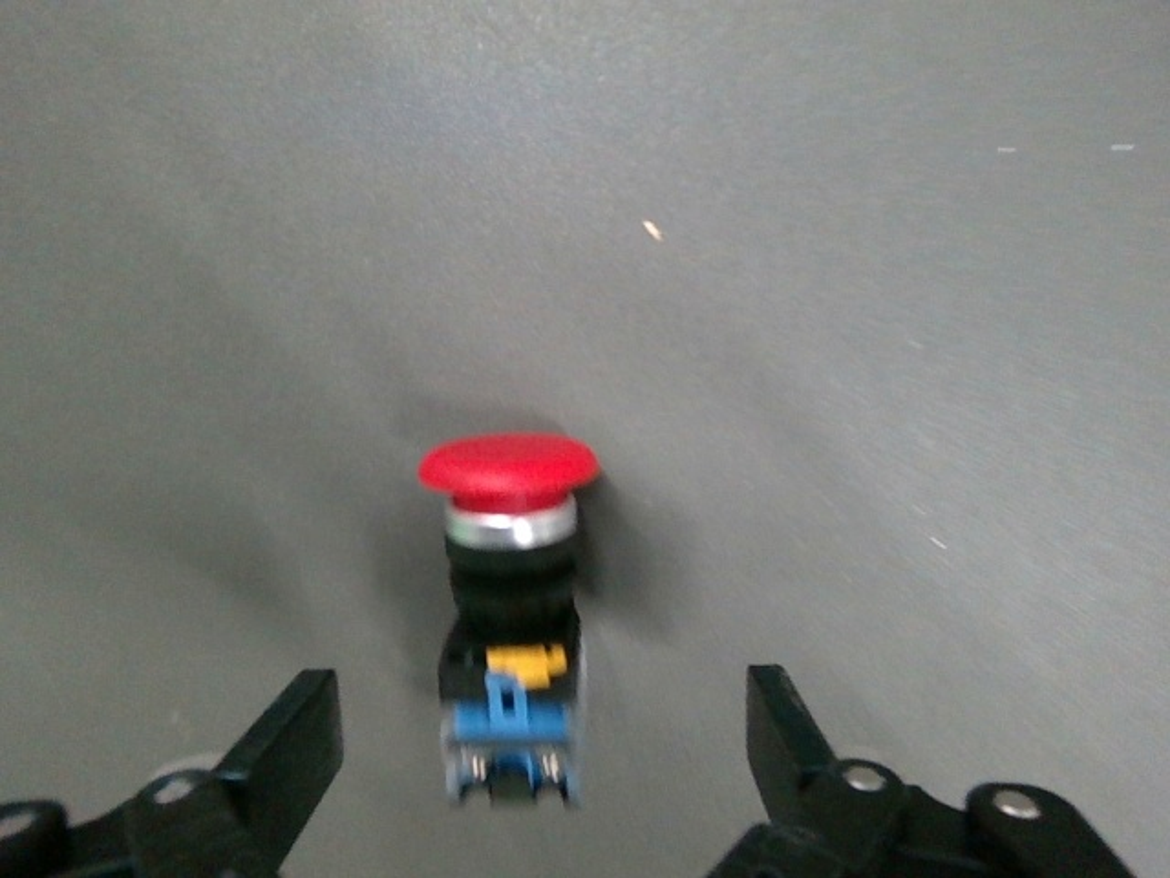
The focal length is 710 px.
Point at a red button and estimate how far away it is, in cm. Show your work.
Pixel: (514, 474)
Endpoints: (419, 473), (598, 473)
Span in the image = 598 - 419 = 179 px
Actual span ~ 3.8 cm
Distance from the camera = focal length * actual span / span in the image = 710 * 3.8 / 179 = 15.1 cm
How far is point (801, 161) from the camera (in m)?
0.159
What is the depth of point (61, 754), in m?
0.197
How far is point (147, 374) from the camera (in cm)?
17.5
